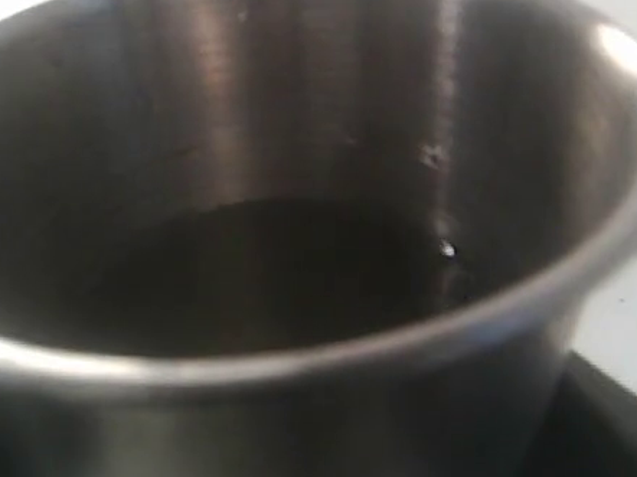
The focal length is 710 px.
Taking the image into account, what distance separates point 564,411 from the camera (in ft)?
0.288

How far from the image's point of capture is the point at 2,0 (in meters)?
0.462

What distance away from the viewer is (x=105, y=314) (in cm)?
12.6

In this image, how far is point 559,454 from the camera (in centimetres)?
8.3

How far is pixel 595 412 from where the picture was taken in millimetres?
87

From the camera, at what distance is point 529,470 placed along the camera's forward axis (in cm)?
8.9
